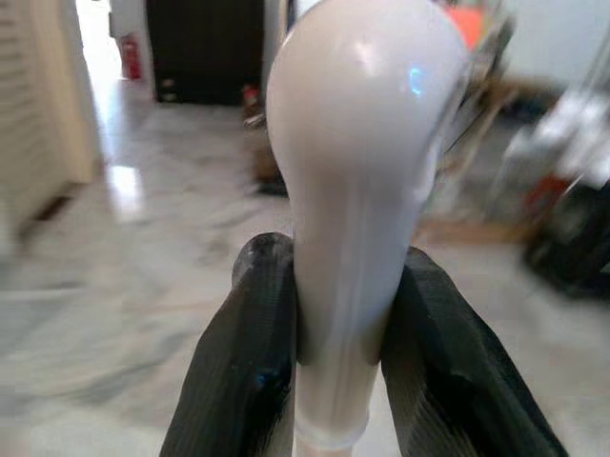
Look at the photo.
Length of the straight line joining the point at <341, 434> and the point at <243, 292> (cm)? A rough figure will do. Return JSON.
=> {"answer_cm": 6}
Would you say the point at <368, 334> lies more than 4 cm from where the camera is? Return JSON.
=> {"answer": true}
What is the distance between the camera and the point at <417, 178> (cm)? A rough figure will do. Return JSON.
=> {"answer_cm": 6}
Does the camera see the point at <341, 434> at a greater distance than the point at <243, 292>? Return JSON.
=> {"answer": true}
Depth estimate for the point at <386, 291>, please. [cm] A rough figure will do. Return JSON.
=> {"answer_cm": 7}
Range to the point at <304, 423> (cm)? A rough figure will do. Return JSON.
=> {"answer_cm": 10}
distance camera the point at <280, 237>
[cm] A rough figure will do. Return JSON.
=> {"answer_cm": 9}
